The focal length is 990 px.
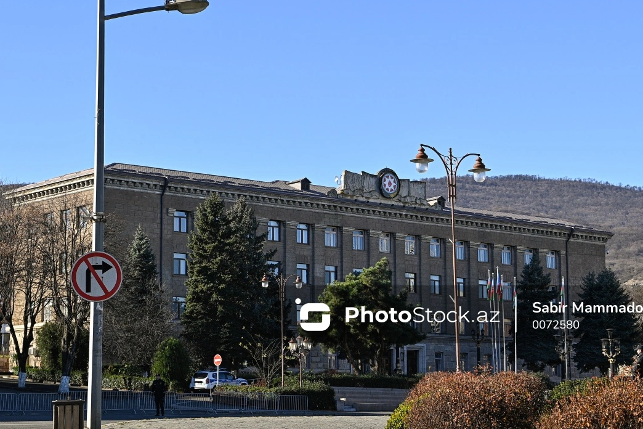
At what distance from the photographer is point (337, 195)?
74732 millimetres

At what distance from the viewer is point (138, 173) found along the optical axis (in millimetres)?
64591

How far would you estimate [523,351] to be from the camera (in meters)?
72.9

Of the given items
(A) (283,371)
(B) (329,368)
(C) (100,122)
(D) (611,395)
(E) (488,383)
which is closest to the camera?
(D) (611,395)

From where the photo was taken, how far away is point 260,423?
26564 mm

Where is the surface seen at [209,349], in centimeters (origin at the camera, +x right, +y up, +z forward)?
(-639, -773, 5668)

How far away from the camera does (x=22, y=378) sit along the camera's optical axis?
5203 centimetres

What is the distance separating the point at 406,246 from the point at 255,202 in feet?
46.8

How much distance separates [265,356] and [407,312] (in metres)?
11.8

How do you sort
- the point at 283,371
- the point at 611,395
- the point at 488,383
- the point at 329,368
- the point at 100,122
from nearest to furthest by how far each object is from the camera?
the point at 611,395 → the point at 488,383 → the point at 100,122 → the point at 283,371 → the point at 329,368

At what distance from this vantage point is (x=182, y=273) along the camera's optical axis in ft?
219

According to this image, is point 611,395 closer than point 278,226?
Yes

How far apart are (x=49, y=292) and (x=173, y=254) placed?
11.2 m

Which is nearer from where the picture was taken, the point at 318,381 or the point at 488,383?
the point at 488,383

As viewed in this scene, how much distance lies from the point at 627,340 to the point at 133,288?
38.9 metres

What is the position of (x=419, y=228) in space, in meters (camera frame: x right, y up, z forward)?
(7.80, -1.16, 78.91)

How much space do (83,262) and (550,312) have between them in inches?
2384

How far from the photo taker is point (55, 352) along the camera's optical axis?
59877 millimetres

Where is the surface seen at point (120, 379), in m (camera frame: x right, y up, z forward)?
(-10.57, -8.69, 52.18)

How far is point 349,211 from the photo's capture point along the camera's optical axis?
75.3 m

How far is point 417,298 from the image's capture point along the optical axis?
77.6 meters

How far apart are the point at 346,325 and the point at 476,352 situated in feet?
71.5
